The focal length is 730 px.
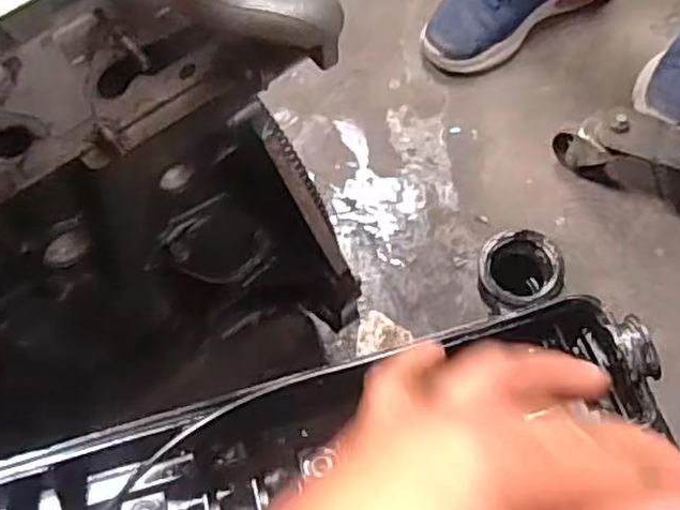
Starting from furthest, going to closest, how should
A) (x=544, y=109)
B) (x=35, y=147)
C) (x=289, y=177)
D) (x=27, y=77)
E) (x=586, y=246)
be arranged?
(x=544, y=109)
(x=586, y=246)
(x=289, y=177)
(x=35, y=147)
(x=27, y=77)

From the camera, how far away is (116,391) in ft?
2.094

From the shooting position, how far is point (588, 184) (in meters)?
0.902

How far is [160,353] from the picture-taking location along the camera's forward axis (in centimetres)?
65.1

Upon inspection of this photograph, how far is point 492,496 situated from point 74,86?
1.107 feet

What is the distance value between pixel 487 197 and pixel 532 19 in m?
0.294

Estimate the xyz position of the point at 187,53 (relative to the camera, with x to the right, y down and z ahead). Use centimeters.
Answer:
(-9.3, -12.3, 44.7)

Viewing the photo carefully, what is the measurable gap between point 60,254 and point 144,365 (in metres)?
0.163

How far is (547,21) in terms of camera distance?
3.370 ft

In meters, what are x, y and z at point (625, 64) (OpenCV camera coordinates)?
(0.384, -0.255, 0.977)

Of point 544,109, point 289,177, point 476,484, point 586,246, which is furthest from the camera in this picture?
point 544,109

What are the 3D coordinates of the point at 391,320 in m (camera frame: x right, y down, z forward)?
(0.060, 0.076, 0.848)

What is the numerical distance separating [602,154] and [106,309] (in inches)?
22.16

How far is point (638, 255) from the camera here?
86.2 cm

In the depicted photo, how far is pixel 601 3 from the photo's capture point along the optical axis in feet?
3.362

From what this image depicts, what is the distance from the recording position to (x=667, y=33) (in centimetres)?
98.6

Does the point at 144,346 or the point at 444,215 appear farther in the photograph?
the point at 444,215

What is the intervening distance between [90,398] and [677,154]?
2.138ft

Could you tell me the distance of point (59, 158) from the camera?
1.465 feet

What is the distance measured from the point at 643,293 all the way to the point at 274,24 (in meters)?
0.628

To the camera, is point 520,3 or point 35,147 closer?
point 35,147

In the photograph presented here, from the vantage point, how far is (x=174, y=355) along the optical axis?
667 millimetres

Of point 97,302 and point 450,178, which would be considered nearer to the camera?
point 97,302
